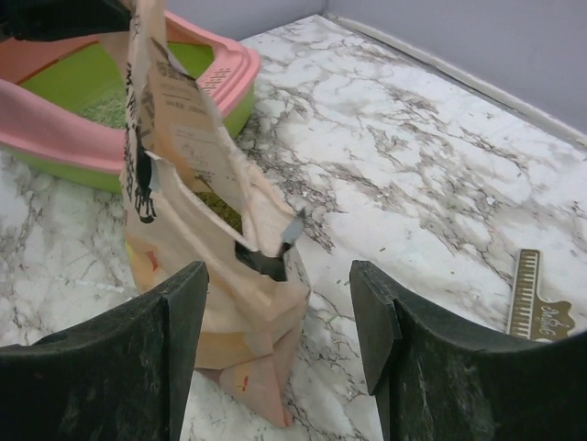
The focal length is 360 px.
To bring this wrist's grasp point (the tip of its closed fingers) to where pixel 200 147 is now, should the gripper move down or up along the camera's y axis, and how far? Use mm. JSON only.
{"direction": "up", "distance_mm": 57}

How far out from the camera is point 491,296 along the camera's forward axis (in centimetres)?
32.0

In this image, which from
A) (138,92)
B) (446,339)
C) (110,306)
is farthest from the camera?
(110,306)

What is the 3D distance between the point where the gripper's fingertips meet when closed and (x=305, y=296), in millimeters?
88

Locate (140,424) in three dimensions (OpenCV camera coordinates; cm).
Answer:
(-3.6, 4.6, 8.2)

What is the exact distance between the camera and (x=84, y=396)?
0.060 m

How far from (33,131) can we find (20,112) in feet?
0.074

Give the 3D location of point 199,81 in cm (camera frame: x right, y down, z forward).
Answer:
(-12.2, -18.0, 46.0)

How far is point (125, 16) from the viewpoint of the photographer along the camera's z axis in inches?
9.85

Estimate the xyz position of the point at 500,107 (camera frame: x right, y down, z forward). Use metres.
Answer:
(0.285, -0.160, 0.497)

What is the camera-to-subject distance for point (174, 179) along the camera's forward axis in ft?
0.571

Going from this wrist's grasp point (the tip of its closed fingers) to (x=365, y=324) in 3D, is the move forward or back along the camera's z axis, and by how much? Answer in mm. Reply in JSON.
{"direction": "back", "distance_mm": 28}

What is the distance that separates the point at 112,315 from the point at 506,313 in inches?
12.65

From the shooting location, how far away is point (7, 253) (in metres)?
0.427

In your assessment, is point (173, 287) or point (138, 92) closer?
point (173, 287)

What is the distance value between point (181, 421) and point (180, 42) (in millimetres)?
575

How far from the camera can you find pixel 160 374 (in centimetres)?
9.4

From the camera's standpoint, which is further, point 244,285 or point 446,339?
point 244,285

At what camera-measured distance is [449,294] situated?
12.85 inches

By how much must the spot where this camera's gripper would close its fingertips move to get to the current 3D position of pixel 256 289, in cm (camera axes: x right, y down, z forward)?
(-1.3, 1.7, 3.8)

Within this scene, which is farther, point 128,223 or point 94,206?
point 94,206

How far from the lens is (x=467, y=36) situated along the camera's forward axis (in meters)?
0.539

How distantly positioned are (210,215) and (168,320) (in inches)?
3.08

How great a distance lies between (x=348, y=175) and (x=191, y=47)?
12.82 inches

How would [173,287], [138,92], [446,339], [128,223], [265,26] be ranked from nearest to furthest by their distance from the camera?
1. [446,339]
2. [173,287]
3. [138,92]
4. [128,223]
5. [265,26]

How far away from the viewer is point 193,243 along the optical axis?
0.183 meters

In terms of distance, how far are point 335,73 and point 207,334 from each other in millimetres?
513
